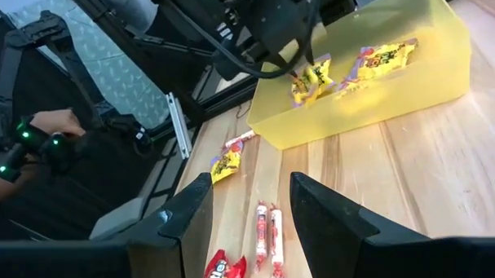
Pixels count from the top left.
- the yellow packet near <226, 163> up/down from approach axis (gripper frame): Down 5.4in
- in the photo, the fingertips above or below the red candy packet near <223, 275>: Above
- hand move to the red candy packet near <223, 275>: Left 0.8in, then down 7.2in, then forward 4.9in
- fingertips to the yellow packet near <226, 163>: 13.4in
